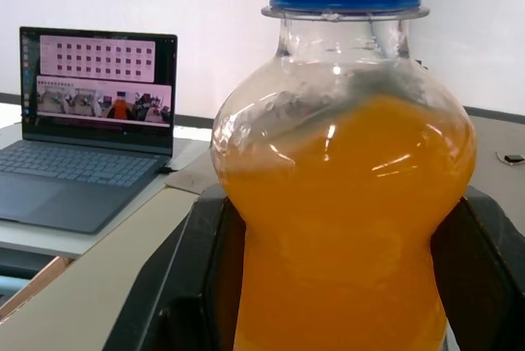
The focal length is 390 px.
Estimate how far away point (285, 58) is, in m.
0.077
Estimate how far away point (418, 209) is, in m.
0.072
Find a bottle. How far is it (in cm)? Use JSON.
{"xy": [343, 150], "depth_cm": 6.8}
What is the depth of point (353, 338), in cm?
8.6
